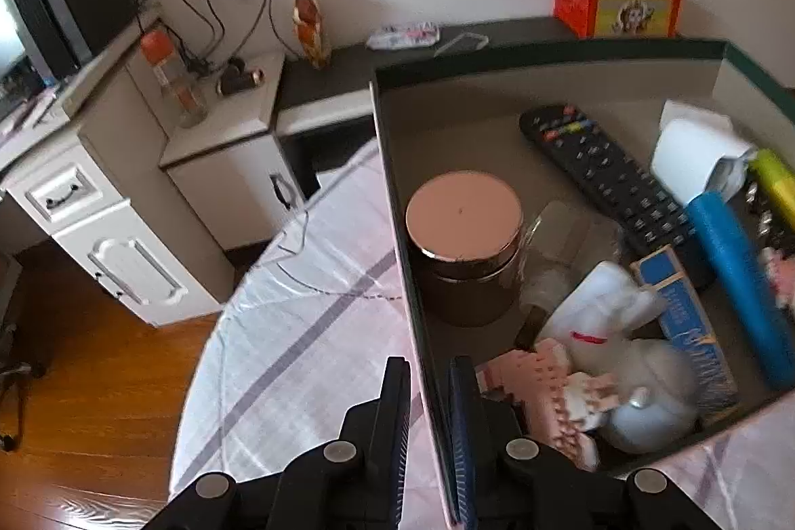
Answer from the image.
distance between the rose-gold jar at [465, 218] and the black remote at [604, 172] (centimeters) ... 10
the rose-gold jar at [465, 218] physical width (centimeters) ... 4
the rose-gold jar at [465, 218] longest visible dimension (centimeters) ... 6
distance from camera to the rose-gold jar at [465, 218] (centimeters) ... 15
